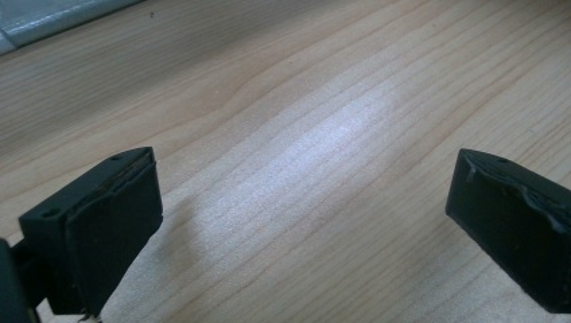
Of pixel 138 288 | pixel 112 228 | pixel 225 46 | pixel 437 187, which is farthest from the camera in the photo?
pixel 225 46

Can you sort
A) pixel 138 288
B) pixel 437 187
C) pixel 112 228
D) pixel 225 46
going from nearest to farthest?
pixel 112 228 → pixel 138 288 → pixel 437 187 → pixel 225 46

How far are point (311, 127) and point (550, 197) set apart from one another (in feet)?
0.27

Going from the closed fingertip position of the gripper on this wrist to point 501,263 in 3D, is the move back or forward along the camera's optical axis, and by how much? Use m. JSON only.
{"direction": "back", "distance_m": 0.038}

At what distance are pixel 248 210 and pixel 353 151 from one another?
5.0 cm

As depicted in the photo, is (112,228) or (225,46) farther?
(225,46)

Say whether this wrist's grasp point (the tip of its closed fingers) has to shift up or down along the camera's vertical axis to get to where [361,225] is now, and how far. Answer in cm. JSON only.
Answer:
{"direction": "down", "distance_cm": 2.2}

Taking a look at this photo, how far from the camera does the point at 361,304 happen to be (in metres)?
0.10

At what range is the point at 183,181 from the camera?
115 millimetres

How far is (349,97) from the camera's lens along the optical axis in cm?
13.5

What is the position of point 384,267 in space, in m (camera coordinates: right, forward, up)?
(0.036, 0.105, -0.038)

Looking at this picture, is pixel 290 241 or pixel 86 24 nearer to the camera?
pixel 290 241

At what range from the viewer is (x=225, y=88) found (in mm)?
134

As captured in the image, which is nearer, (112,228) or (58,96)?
(112,228)

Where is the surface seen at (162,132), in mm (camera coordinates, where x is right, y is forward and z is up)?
(-52, 123, 12)

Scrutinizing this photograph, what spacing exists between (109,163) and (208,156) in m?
0.05

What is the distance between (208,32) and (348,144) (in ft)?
0.30

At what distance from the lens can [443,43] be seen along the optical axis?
0.502 feet

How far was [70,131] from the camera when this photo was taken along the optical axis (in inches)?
4.76

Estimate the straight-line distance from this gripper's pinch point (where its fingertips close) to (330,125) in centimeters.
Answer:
2.6

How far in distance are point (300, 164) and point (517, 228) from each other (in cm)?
7.2

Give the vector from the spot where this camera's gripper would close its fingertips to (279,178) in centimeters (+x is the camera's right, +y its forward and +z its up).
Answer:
(-1.2, 0.5, -0.5)

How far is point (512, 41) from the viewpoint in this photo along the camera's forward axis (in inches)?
6.16

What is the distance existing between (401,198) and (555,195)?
5.5 cm

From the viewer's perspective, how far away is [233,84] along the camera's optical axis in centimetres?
13.5

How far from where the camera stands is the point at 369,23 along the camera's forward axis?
0.16 metres

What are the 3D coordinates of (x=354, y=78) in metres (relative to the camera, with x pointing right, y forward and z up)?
(0.033, 0.140, 0.040)
